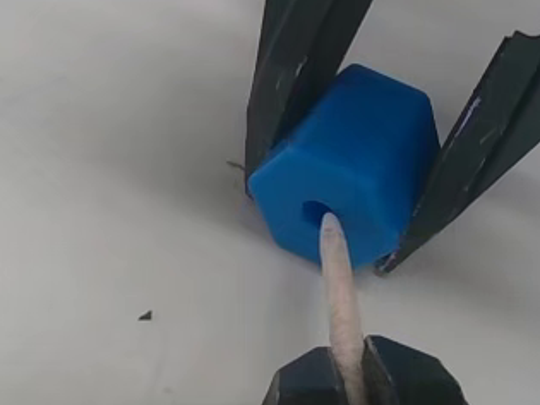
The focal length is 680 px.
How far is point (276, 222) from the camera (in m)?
0.14
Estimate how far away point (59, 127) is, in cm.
15.6
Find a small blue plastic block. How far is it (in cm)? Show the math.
Position in the image: (355, 158)
Endpoints: (283, 140), (416, 197)
Size in the image = √((416 − 283)² + (197 − 140)²) = 145 px
True size ≈ 2.9 cm
Distance from the camera = focal length × true size / size in the image = 680 × 2.9 / 145 = 13.6 cm
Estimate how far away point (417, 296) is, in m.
0.15
